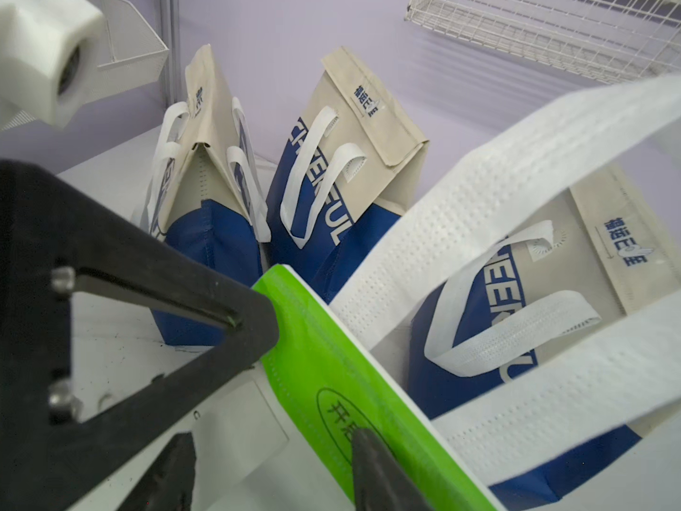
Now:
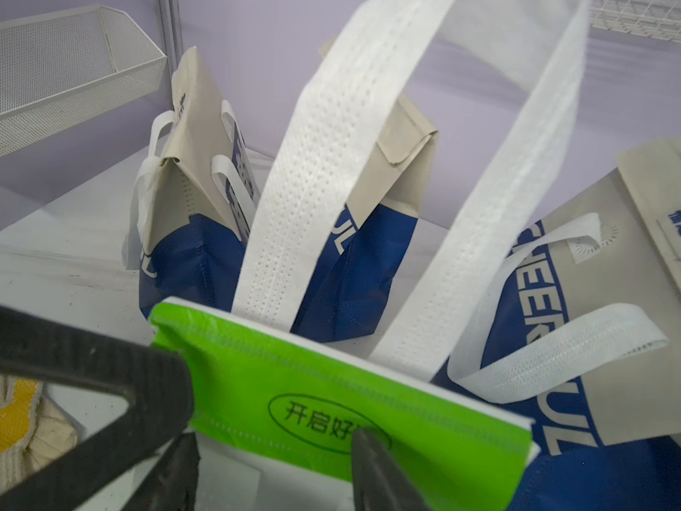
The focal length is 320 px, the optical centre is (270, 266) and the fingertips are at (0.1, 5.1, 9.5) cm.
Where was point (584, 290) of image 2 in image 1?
[538, 282]
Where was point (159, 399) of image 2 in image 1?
[260, 324]
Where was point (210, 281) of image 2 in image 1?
[213, 264]
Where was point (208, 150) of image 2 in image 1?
[224, 141]
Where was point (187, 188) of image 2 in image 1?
[203, 174]
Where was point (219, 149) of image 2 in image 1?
[231, 141]
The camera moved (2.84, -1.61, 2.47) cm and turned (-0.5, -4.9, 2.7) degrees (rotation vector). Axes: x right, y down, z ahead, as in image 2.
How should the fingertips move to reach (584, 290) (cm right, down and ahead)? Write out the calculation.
In image 1: (538, 282)
Lens distortion: small
With the camera's turn undone = (538, 282) rotated by (0.5, 4.9, -2.7) degrees = (589, 266)
Disparity in y = 266 - 290 = -24 px
Pixels from centre = 266 - 266 = 0 px
Depth = (focal length · move down - pixels from centre · move ahead) / disparity = (320 · (-1.61) - 0 · 2.47) / (-24) = (-515.2 - 0) / (-24) = -515.2 / (-24) = 21.5 cm
Right of the camera ≈ 21.2 cm
Down from the camera ≈ 1.5 cm
Offset = (right, down, depth) - fingertips = (21.2, 1.5, 21.5) - (0.1, 5.1, 9.5) = (21.1, -3.6, 12.0) cm
Would the fingertips close on that exact spot? no
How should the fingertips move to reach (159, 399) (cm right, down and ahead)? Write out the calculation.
In image 1: (260, 324)
Lens distortion: small
With the camera's turn undone = (260, 324) rotated by (0.5, 4.9, -2.7) degrees = (290, 321)
Disparity in x = 290 - 159 = 131 px
Pixels from centre = 290 - 270 = 20 px
Depth = (focal length · move right - pixels from centre · move ahead) / disparity = (320 · 2.84 - 20 · 2.47) / 131 = (908.8 - 49.4) / 131 = 859.4 / 131 = 6.6 cm
Right of the camera ≈ -2.3 cm
Down from the camera ≈ 2.5 cm
Offset = (right, down, depth) - fingertips = (-2.3, 2.5, 6.6) - (0.1, 5.1, 9.5) = (-2.4, -2.6, -2.9) cm
Would the fingertips close on that exact spot? no
